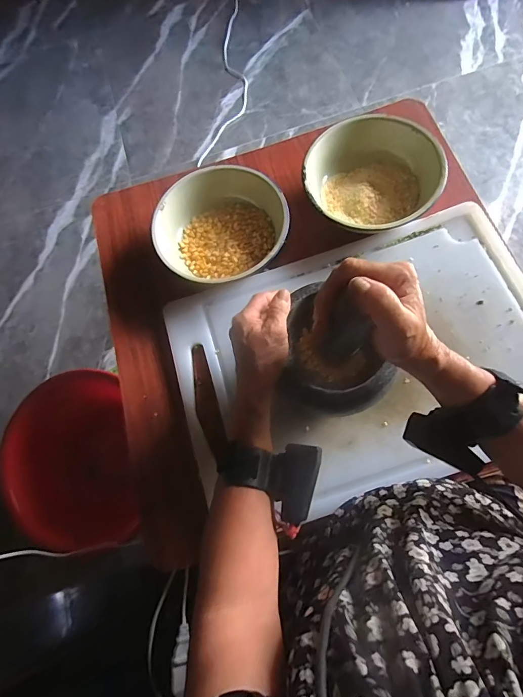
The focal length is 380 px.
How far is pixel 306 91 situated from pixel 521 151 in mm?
716

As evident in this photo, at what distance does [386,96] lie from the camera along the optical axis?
128.0 centimetres

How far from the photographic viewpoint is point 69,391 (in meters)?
0.766

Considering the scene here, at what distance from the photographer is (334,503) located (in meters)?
0.441

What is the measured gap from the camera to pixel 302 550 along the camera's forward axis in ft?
1.446

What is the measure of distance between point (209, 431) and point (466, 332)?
35.6 cm

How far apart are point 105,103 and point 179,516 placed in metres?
1.453

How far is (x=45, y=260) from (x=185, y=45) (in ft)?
3.171

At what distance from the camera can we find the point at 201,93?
1325mm

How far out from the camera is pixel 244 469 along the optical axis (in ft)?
1.141

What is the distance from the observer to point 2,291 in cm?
108.9

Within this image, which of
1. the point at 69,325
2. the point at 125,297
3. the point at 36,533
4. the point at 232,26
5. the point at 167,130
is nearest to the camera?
the point at 125,297

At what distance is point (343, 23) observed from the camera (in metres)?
1.388

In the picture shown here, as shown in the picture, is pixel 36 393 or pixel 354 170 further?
pixel 36 393

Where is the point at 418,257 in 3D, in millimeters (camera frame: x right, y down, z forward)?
(219, -127, 537)

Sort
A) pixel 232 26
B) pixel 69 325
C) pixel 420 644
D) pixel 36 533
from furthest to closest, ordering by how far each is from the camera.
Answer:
pixel 232 26 > pixel 69 325 > pixel 36 533 > pixel 420 644

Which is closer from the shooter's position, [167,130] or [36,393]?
[36,393]

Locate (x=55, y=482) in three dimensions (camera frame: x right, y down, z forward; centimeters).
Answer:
(-39.9, 26.1, 74.7)

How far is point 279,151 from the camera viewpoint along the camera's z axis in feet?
2.108

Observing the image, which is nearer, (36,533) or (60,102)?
(36,533)

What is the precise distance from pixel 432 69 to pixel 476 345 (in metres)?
1.295

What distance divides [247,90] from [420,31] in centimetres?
66.8

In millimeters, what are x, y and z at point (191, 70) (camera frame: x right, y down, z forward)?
(-247, -989, 1365)
